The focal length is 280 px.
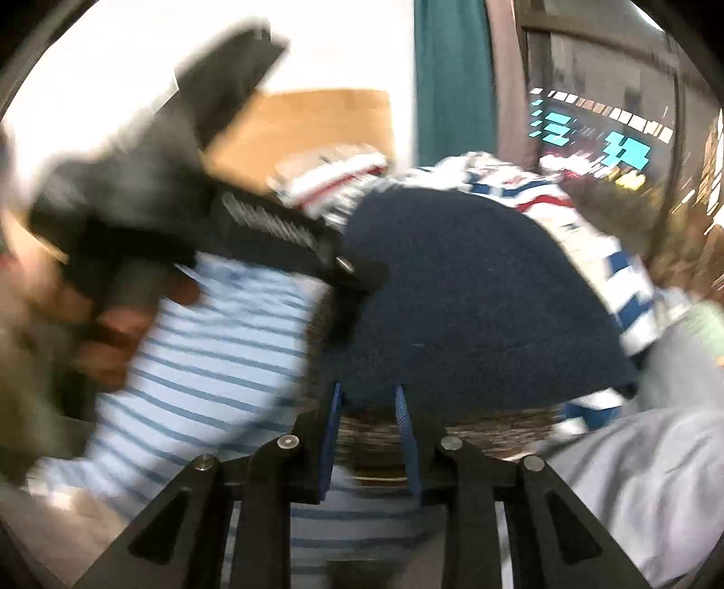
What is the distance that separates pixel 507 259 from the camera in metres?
0.140

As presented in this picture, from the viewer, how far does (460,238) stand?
0.160 meters

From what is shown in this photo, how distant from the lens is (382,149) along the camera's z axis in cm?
104.2

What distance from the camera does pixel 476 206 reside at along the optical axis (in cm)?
18.5

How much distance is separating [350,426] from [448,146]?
3.541 feet

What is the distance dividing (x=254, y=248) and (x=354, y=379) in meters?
0.073

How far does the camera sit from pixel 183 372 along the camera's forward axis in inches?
17.04

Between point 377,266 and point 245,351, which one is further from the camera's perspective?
point 245,351

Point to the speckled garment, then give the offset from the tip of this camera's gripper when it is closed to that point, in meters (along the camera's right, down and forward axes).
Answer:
[375,435], offset (0.007, 0.044, 0.047)

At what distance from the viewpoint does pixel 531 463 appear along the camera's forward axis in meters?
0.061

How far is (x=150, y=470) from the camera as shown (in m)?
0.280

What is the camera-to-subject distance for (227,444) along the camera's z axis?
0.333 m

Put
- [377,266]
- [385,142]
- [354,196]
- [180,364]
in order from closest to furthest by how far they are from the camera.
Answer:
1. [377,266]
2. [180,364]
3. [354,196]
4. [385,142]

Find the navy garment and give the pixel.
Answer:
[475,290]

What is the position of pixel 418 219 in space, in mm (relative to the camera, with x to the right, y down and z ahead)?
(38, -68, 184)

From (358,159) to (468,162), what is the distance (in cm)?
36.8

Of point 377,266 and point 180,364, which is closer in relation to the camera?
point 377,266

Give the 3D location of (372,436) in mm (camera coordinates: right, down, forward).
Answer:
(6, 82, 177)

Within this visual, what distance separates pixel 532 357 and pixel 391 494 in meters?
0.258
